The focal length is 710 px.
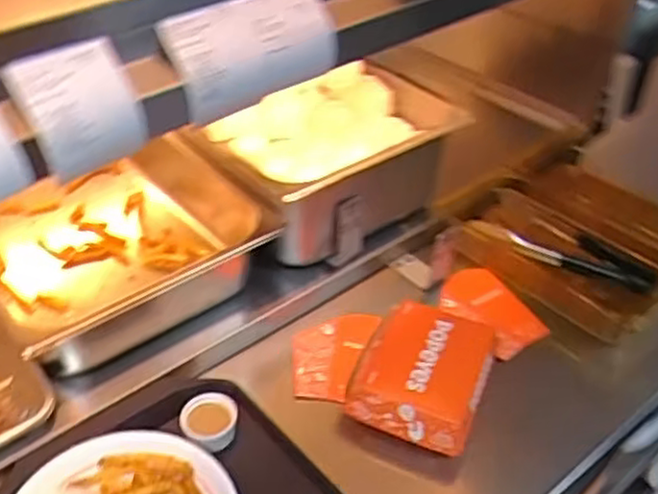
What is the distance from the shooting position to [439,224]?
102.0cm

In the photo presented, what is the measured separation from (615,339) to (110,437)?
1.955ft

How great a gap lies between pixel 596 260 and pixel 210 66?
61.9 centimetres

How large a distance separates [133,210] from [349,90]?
0.353 meters

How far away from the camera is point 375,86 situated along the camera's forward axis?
3.419 ft

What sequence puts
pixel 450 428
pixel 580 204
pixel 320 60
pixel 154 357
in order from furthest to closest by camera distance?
1. pixel 580 204
2. pixel 154 357
3. pixel 450 428
4. pixel 320 60

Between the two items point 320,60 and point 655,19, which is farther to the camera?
point 655,19

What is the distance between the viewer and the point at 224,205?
966mm

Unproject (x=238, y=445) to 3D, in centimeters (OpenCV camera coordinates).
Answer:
(-9.6, 21.0, 75.0)

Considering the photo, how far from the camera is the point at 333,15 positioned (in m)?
0.686

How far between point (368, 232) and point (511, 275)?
20.3 centimetres

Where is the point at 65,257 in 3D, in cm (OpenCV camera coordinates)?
(-35.1, 1.3, 93.4)

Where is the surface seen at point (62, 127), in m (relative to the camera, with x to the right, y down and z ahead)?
(-0.196, -0.088, 0.516)

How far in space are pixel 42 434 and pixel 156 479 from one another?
133 millimetres

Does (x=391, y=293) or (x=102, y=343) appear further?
(x=391, y=293)

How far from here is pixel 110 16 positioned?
0.539m

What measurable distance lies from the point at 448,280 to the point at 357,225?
147 millimetres

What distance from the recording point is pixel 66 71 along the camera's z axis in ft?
1.694

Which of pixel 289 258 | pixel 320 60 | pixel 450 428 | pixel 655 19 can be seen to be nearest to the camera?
pixel 320 60

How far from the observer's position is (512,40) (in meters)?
1.455

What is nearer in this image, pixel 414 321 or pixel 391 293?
pixel 414 321

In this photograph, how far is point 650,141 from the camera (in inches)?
41.48

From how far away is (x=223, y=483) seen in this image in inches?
26.89
